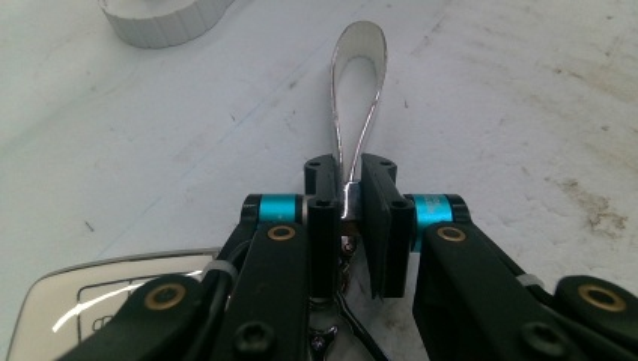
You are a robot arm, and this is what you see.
Prompt: Estimate depth: point (509, 163).
Response: I'd estimate 4.6 inches.

Prompt: How far away from the viewer does point (59, 38) sit?
Response: I'd estimate 6.6 inches.

Prompt: From the camera, how far is point (467, 193)?
Response: Around 4.5 inches.

